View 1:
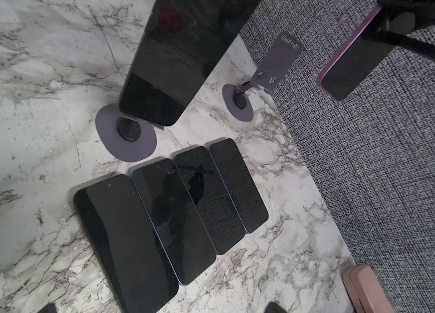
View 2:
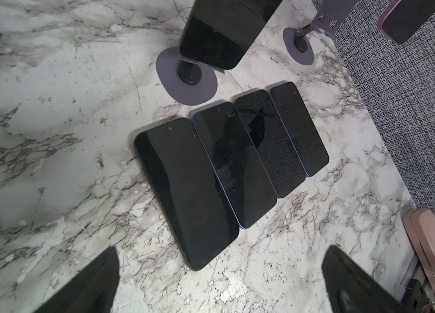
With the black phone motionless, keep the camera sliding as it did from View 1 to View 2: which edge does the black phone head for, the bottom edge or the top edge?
The top edge.
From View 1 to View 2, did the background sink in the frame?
No.
